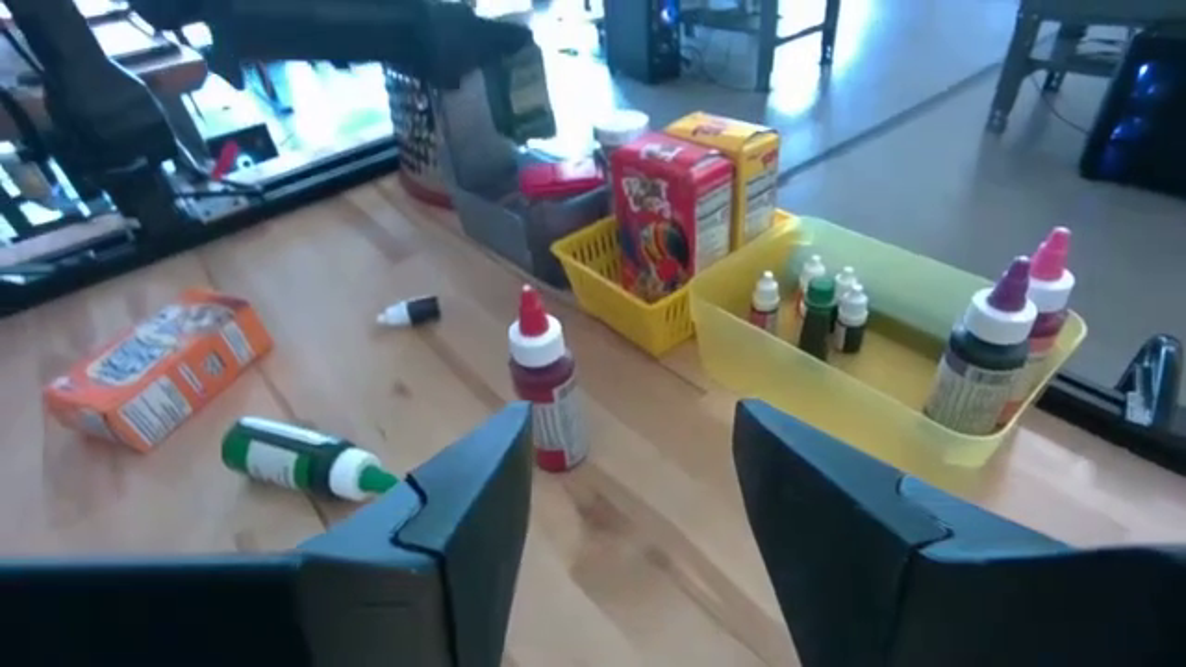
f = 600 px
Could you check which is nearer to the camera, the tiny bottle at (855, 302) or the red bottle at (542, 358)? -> The red bottle
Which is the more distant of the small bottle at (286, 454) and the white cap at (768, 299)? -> The white cap
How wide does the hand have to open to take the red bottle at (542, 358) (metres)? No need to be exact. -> Around 0.03 m
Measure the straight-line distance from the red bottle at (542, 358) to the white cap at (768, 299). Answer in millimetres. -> Around 181 mm
